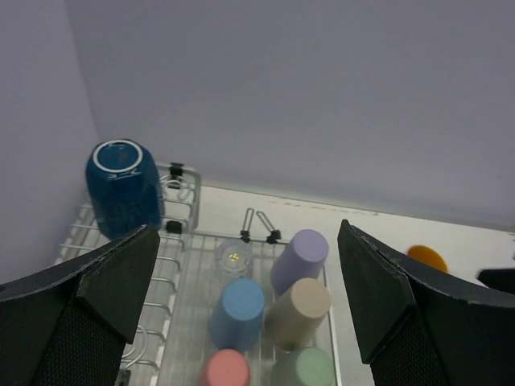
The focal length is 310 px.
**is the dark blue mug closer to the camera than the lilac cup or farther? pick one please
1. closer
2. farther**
1

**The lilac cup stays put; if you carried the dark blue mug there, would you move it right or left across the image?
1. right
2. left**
1

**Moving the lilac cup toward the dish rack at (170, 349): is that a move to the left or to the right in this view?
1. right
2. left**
2

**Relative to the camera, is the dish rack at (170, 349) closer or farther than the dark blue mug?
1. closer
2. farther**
2

